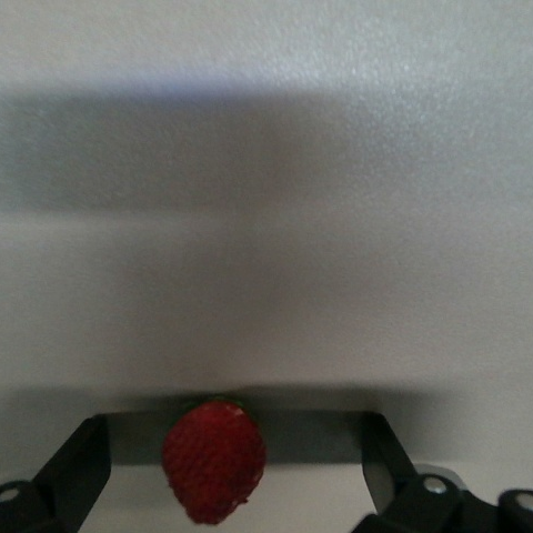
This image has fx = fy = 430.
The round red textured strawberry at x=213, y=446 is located 4 cm from the end effector's fingertips.
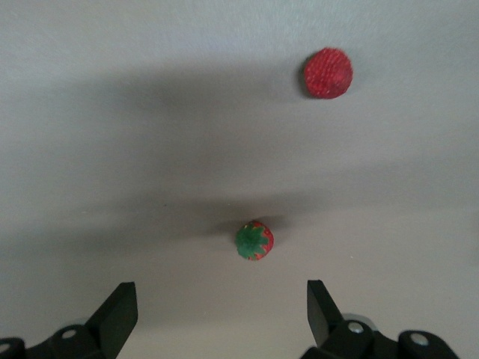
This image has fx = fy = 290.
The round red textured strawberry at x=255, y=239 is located 7 cm from the end effector's fingertips.
